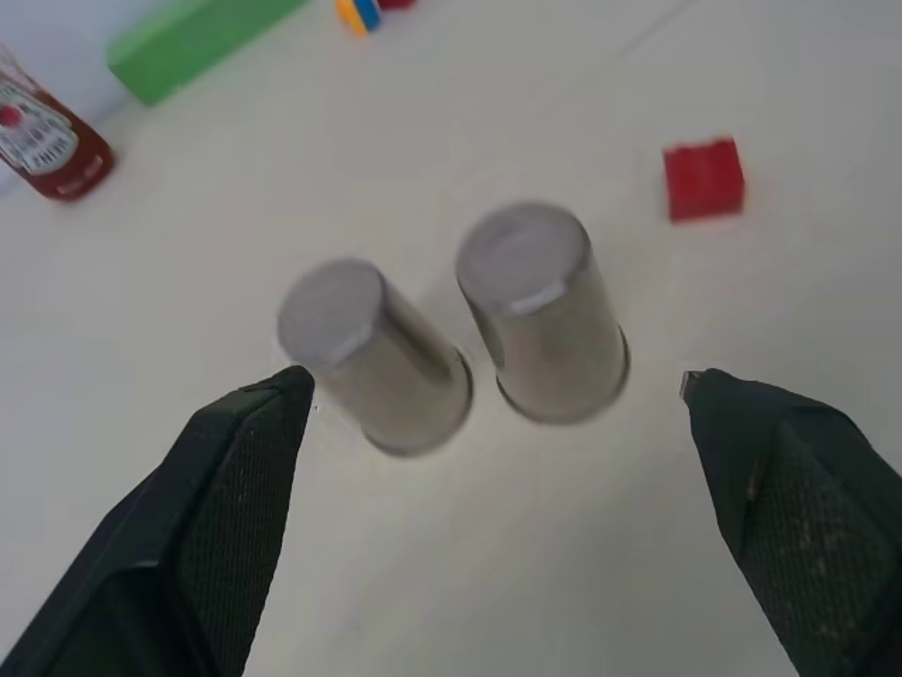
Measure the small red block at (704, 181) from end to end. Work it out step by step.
Physical span ≈ 3.1 cm
Edge pixels: (699, 146), (709, 216)
Apparent span = sqrt((709 - 699)^2 + (216 - 146)^2) = 71 px
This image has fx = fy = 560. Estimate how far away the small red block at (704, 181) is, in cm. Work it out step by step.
Depth = focal length * physical span / apparent span = 560 * 3.1 / 71 = 24.5 cm
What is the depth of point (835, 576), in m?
0.062
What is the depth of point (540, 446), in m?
0.219
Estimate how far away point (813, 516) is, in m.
0.065
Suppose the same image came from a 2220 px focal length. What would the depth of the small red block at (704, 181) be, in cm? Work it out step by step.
Depth = focal length * physical span / apparent span = 2220 * 3.1 / 71 = 96.9 cm
